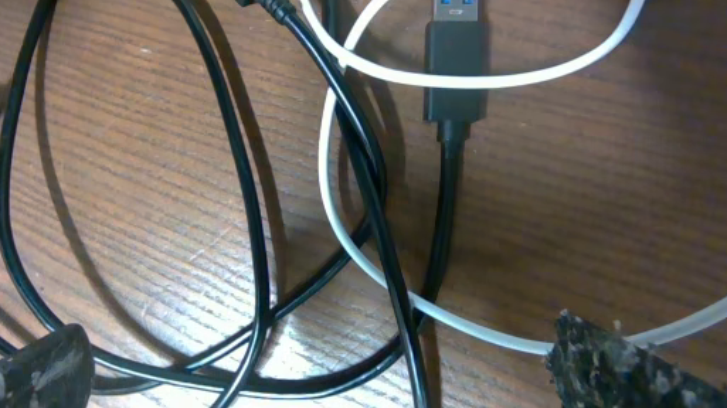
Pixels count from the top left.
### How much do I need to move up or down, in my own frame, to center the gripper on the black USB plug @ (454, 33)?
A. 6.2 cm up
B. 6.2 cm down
A

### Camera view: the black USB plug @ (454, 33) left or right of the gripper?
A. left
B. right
B

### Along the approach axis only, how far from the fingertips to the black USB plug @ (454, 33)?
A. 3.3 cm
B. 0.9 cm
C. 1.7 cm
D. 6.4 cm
D

